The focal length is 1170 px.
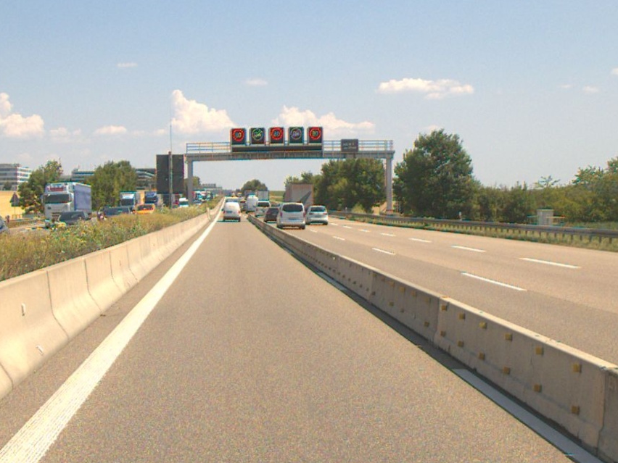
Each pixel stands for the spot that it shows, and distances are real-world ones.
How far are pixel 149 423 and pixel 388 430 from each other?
1.72 m

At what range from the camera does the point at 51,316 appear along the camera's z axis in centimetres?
1310

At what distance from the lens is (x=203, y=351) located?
41.7 ft

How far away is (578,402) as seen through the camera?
8.19 m

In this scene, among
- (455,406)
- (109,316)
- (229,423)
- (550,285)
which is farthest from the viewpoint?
(550,285)

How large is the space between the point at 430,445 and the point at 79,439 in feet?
7.76

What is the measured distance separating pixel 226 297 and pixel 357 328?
5584 millimetres

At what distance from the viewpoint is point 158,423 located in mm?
8405

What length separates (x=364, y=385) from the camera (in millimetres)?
10341

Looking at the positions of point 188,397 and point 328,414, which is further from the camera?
point 188,397

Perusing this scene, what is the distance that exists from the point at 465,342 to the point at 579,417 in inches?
152

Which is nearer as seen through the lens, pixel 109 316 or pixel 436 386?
pixel 436 386

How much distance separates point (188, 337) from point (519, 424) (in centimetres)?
619

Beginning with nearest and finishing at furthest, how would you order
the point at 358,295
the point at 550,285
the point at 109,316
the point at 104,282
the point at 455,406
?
the point at 455,406 → the point at 109,316 → the point at 104,282 → the point at 358,295 → the point at 550,285

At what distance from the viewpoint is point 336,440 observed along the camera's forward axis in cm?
803

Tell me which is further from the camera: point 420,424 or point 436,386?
point 436,386

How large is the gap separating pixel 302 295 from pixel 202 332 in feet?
21.5

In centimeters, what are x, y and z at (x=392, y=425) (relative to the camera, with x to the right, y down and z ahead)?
(61, 135, 863)

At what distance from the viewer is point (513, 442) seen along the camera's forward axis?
792 centimetres

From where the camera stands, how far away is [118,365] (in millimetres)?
11496

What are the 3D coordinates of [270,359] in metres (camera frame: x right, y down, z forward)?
(-0.39, 1.26, 12.13)

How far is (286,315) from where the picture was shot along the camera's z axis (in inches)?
672

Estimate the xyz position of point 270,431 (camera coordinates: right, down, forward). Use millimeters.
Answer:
(-273, 1334, 8214)
